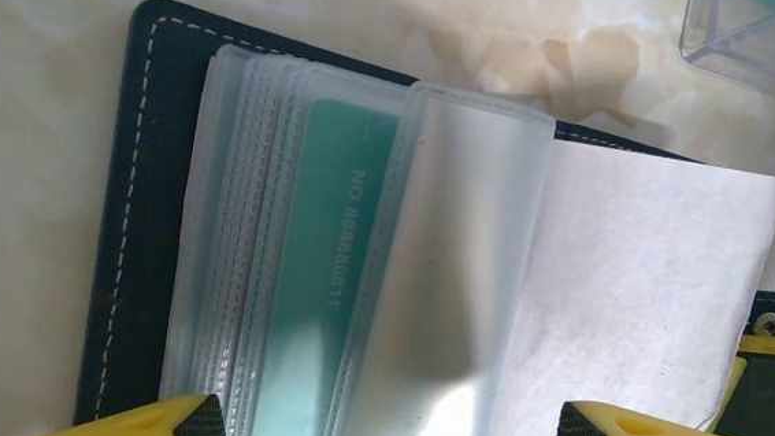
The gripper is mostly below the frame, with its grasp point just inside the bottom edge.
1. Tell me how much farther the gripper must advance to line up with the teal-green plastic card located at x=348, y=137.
Close to 0.021 m.
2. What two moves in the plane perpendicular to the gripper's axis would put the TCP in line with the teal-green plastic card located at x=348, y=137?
Move 0.008 m left and 0.045 m up.
